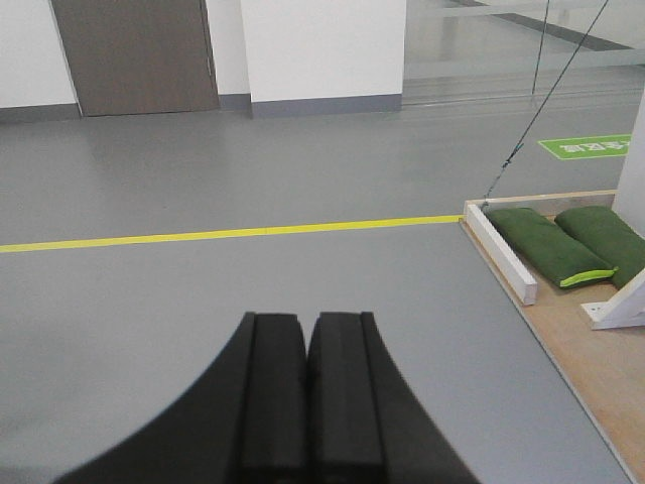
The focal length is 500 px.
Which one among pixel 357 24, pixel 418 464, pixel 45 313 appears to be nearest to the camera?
pixel 418 464

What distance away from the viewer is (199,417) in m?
0.091

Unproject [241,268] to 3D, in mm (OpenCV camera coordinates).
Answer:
(-238, 171, 1707)

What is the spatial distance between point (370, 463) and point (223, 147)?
272.6 centimetres

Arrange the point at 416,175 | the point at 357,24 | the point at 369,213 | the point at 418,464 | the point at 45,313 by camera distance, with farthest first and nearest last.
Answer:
the point at 357,24, the point at 416,175, the point at 369,213, the point at 45,313, the point at 418,464

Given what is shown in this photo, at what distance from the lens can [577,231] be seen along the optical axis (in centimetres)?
168.3

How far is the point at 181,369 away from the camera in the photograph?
1.316m

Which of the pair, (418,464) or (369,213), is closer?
(418,464)

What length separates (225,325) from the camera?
1.459 metres

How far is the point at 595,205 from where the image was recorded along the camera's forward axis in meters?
1.847

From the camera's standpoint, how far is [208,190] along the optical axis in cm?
227.8

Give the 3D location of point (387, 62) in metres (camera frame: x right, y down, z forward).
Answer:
(0.465, -0.952, 3.038)

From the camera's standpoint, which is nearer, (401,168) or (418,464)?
(418,464)

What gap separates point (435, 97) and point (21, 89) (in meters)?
2.673

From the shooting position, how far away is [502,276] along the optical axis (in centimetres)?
158.8

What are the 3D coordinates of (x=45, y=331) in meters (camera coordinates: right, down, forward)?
(-0.780, 0.331, 1.478)

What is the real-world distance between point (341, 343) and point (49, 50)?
3.592m

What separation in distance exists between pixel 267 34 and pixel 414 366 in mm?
2265

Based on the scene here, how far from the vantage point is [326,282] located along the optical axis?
63.46 inches

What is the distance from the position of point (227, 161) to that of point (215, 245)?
2.680 ft

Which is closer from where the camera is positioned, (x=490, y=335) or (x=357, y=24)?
(x=490, y=335)

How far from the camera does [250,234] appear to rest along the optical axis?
190.6 cm

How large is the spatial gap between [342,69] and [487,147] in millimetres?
1023
